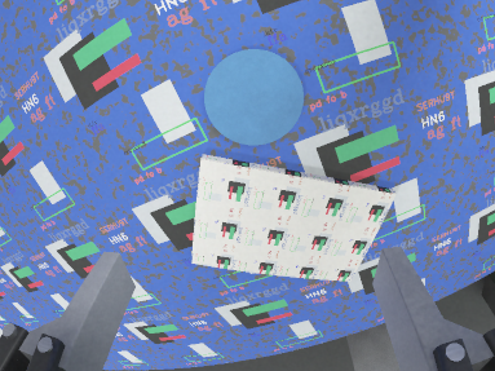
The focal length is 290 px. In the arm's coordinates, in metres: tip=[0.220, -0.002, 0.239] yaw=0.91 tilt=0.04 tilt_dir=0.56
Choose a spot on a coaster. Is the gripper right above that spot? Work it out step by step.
Coaster: pixel (253, 97)
Spot straight below the gripper: (254, 98)
Offset right in the picture ≈ -0.001 m
Offset up in the picture ≈ 0.001 m
Picture right, in the arm's axes = (cos(yaw), sin(yaw)) = (cos(0.91), sin(0.91)) = (0.614, 0.790)
Picture up, in the arm's axes = (-sin(yaw), cos(yaw)) = (-0.790, 0.614)
Move = offset right × picture right + offset up × picture up = -0.001 × (0.614, 0.790) + 0.001 × (-0.790, 0.614) = (-0.001, 0.000) m
Goal = tip + move = (0.220, -0.002) + (-0.001, 0.000) = (0.219, -0.002) m
Distance to move = √((-0.001)² + 0.000²) = 0.001 m
Lined up (within 0.02 m)? 0.001 < 0.02, so yes
